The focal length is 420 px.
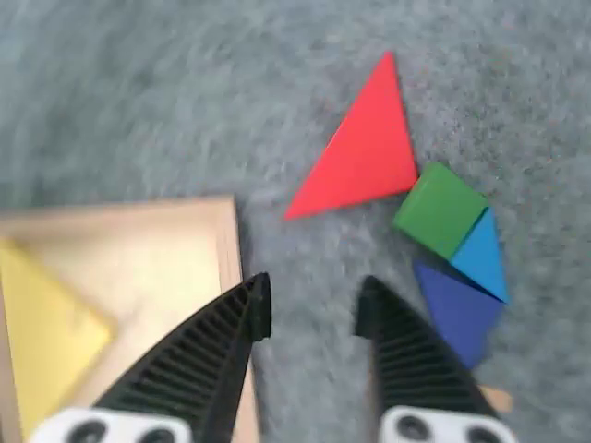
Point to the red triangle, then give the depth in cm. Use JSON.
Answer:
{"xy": [365, 152], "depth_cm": 20.6}

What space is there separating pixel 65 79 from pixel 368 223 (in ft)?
0.546

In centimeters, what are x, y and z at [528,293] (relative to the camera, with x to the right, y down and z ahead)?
(11.4, 3.6, 21.4)

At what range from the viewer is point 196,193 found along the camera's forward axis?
20.8 cm

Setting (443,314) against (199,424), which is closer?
(199,424)

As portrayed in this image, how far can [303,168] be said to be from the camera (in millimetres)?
210

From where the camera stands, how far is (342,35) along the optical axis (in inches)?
8.36

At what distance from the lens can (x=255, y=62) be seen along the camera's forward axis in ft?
0.690

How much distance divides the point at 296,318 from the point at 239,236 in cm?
5.0

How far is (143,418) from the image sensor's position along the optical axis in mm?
73

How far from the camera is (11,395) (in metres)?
0.197

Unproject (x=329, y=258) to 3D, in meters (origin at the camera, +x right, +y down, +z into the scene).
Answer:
(0.012, 0.019, 0.210)

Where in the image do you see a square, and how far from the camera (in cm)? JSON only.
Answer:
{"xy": [440, 208], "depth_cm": 20.4}

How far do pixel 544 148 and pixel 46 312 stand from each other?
0.849 feet

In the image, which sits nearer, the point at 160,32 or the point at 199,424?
the point at 199,424

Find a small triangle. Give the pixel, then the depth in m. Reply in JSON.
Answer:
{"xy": [482, 254], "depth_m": 0.205}

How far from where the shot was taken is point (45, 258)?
0.202 meters

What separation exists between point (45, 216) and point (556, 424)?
0.276 meters

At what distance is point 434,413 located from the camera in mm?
75

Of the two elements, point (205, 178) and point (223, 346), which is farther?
point (205, 178)
